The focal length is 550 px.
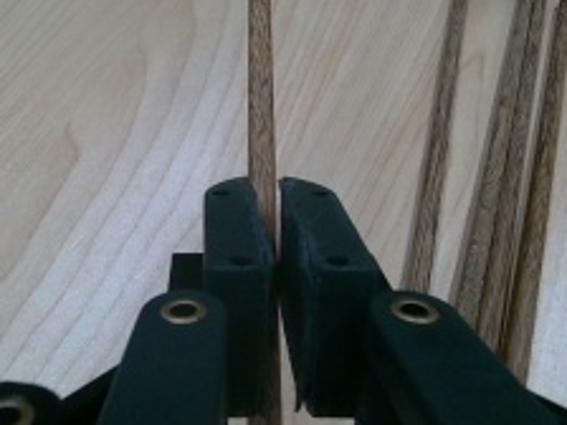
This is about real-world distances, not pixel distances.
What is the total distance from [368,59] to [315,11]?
0.115ft

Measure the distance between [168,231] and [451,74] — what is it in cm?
12.5

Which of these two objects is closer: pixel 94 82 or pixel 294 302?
pixel 294 302

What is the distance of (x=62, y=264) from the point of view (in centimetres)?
17.3

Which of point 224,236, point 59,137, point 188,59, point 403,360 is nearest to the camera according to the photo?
point 403,360

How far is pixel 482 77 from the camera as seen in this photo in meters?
0.219

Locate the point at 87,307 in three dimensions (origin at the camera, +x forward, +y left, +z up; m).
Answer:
(0.166, 0.061, -0.030)

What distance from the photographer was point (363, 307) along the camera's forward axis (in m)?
0.081

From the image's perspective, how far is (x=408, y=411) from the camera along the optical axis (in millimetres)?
64

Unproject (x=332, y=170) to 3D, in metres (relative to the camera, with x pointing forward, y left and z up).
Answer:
(0.195, -0.017, 0.015)

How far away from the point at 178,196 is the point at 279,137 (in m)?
0.043

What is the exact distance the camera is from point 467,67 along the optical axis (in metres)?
0.222

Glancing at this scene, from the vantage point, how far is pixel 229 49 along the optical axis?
0.733 feet

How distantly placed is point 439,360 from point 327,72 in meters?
0.169

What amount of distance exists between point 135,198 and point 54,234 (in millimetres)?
30

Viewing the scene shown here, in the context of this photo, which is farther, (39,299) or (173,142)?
(173,142)

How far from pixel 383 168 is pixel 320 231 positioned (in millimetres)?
112

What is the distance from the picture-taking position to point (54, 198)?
0.185 meters

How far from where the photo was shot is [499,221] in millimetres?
186

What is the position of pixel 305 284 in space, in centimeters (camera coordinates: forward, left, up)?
(8.5, -0.3, -1.1)

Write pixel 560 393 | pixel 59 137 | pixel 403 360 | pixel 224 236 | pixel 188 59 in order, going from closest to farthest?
1. pixel 403 360
2. pixel 224 236
3. pixel 560 393
4. pixel 59 137
5. pixel 188 59

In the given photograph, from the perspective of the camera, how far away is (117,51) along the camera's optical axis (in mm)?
222
